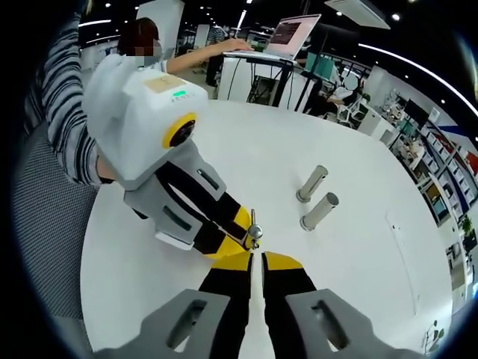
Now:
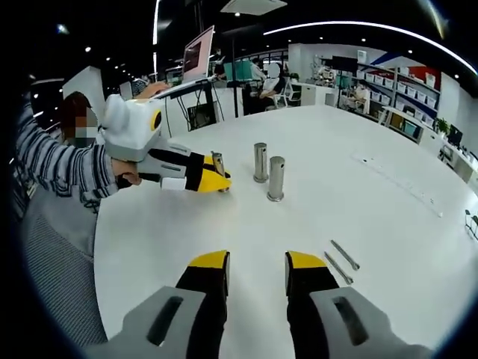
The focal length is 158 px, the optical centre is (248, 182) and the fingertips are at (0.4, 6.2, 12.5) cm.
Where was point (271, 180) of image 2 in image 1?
[314, 211]
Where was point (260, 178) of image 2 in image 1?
[302, 197]
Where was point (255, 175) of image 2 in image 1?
[299, 191]
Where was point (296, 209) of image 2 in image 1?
[319, 248]
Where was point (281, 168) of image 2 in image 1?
[330, 208]
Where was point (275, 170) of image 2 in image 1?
[326, 207]
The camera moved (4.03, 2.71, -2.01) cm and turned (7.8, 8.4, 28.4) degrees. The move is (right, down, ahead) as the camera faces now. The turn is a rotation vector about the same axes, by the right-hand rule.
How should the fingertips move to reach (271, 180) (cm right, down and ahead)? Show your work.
Same point in image 1: (314, 211)
Lens distortion: too large to triangulate
Depth ≈ 21.6 cm
Right of the camera = (x − centre x) × depth / focal length = (271 − 248) × 21.6 / 158 = 3.1 cm
Down from the camera = (y − centre y) × depth / focal length = (180 − 182) × 21.6 / 158 = -0.3 cm
From the fingertips = (right, down, depth) − fingertips = (3.1, -0.3, 21.6) − (0.4, 6.2, 12.5) = (2.7, -6.5, 9.1) cm
Would the fingertips close on that exact spot? no
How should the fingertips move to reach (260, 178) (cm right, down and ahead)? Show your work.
Same point in image 1: (302, 197)
Lens distortion: too large to triangulate
Depth ≈ 26.6 cm
Right of the camera = (x − centre x) × depth / focal length = (260 − 248) × 26.6 / 158 = 2.0 cm
Down from the camera = (y − centre y) × depth / focal length = (178 − 182) × 26.6 / 158 = -0.7 cm
From the fingertips = (right, down, depth) − fingertips = (2.0, -0.7, 26.6) − (0.4, 6.2, 12.5) = (1.6, -6.9, 14.1) cm
Would the fingertips close on that exact spot? no
